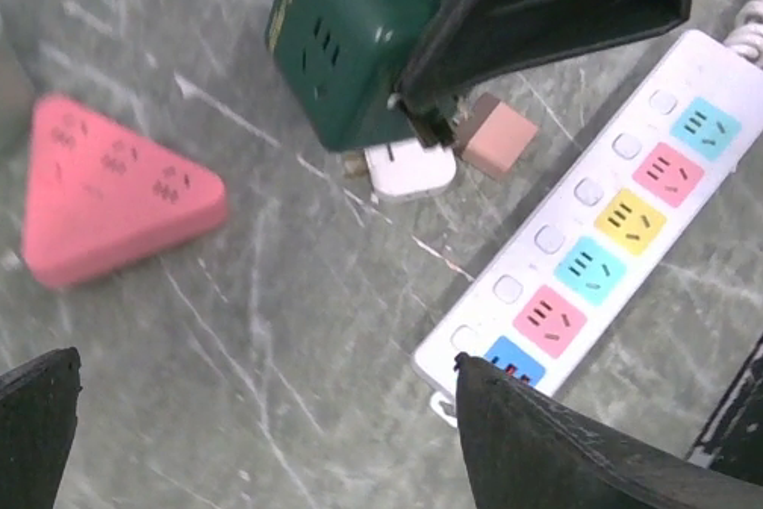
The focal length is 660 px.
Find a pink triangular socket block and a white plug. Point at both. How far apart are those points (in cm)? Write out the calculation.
Pink triangular socket block: pixel (121, 199), depth ≈ 42.6 cm
White plug: pixel (412, 168), depth ≈ 44.1 cm
Difference in the image plane ≈ 19.3 cm
Depth difference = 44.1 - 42.6 = 1.5 cm
Total distance = √(difference in the image plane² + depth difference²) = √(19.3² + 1.5²) = 19.4 cm
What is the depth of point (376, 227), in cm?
45.0
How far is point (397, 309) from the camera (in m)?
0.435
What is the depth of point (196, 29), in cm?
49.7
